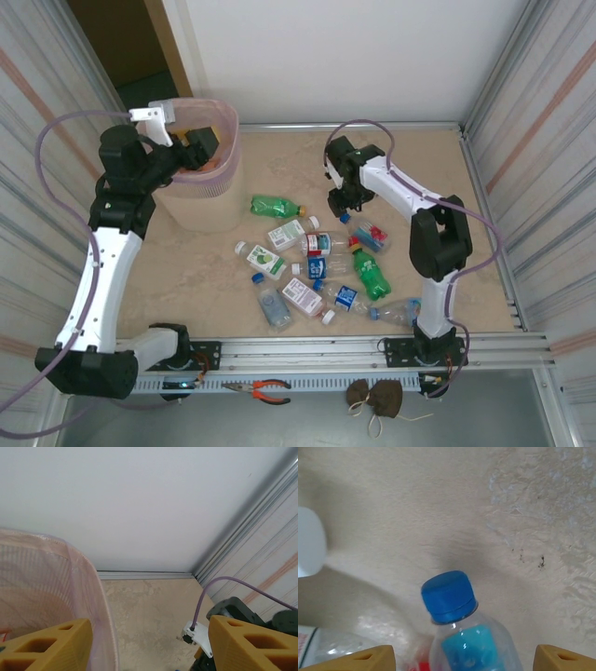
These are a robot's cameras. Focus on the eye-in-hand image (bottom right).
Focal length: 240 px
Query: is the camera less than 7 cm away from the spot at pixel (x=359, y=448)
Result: no
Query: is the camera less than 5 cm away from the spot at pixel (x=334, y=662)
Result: no
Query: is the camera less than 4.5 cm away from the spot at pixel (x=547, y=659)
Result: no
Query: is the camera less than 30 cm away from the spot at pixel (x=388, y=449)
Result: yes
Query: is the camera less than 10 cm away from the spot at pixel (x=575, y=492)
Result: no
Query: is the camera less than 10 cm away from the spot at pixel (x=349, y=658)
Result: yes
